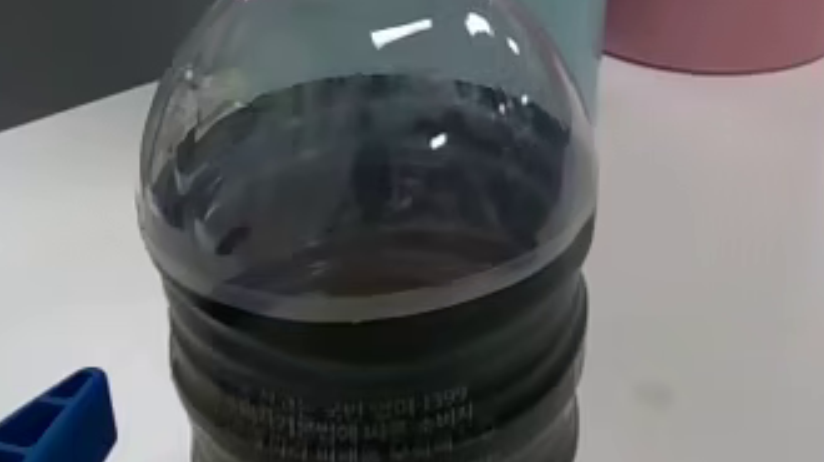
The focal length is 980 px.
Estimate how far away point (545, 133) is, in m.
0.136
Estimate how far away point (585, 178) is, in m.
0.144
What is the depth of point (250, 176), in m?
0.127
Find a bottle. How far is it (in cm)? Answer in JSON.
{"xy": [368, 221], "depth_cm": 12.5}
